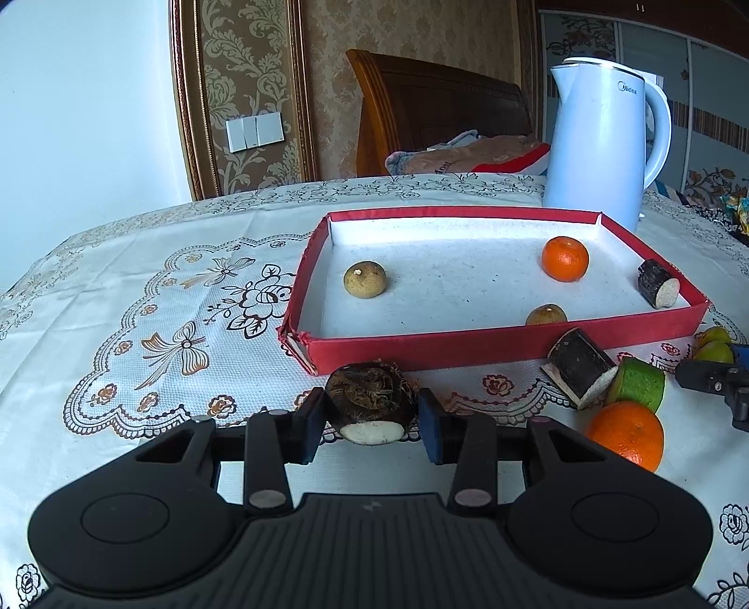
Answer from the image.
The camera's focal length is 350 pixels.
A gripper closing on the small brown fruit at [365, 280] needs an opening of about 31 mm.
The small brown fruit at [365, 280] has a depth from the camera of 251 mm.
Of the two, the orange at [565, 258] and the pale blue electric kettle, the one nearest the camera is the orange.
